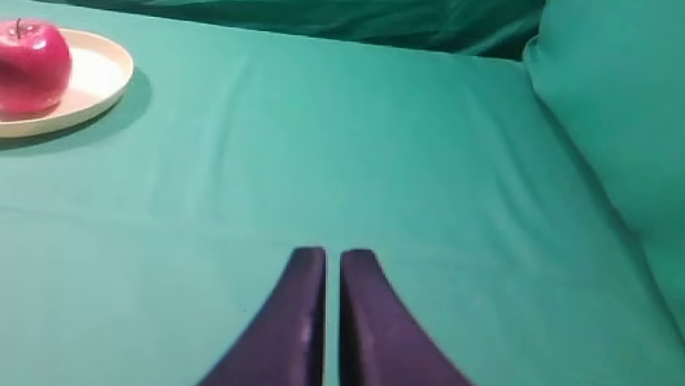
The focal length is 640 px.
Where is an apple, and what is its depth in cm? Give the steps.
Location: (22, 60)
Opposite edges: (14, 19), (29, 111)
Size in pixels = sqrt((29 - 14)^2 + (111 - 19)^2) = 93 px
Actual size ≈ 8.0 cm
Depth = focal length * actual size / size in pixels = 640 * 8.0 / 93 = 55.1 cm
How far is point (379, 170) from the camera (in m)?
0.532
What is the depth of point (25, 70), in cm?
52.2
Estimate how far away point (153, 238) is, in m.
0.442
